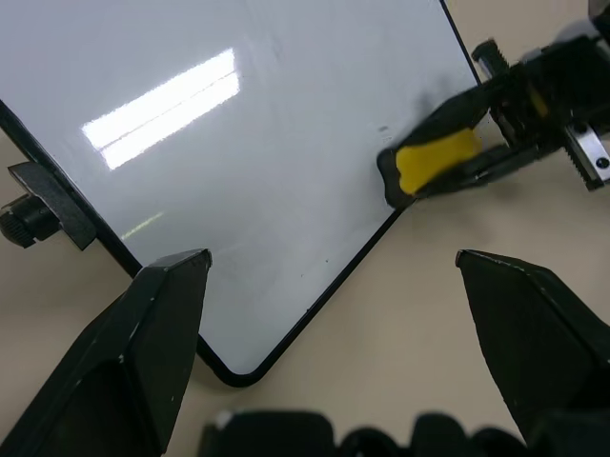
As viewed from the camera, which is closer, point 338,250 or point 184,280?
point 184,280

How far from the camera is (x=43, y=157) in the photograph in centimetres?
12.5

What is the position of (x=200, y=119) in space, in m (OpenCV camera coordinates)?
(-0.044, -0.047, 0.158)

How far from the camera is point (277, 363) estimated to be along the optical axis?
168mm

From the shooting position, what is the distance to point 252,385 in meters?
0.157

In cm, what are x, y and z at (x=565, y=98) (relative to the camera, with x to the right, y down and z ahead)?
(12.3, -6.3, 17.5)

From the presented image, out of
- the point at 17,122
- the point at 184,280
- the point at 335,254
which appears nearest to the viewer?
the point at 184,280

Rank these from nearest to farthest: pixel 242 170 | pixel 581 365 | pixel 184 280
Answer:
1. pixel 581 365
2. pixel 184 280
3. pixel 242 170

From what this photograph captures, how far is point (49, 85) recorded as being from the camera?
0.129 metres

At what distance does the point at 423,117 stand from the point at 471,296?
170 mm

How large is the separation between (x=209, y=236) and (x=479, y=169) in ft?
0.456

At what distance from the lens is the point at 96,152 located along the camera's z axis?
13.5cm

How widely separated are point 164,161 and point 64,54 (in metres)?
0.049

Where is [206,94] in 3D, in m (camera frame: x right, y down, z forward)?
(-0.042, -0.058, 0.160)

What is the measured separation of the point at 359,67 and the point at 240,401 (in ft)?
0.604

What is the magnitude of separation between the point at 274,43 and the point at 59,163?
0.112 m

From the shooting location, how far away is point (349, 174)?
0.655ft

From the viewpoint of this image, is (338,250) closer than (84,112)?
No

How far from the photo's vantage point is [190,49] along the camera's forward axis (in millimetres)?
158

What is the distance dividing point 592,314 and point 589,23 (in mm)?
180

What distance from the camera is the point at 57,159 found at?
128mm

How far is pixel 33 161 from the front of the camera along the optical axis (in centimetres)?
12.3

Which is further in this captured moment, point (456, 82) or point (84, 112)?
point (456, 82)
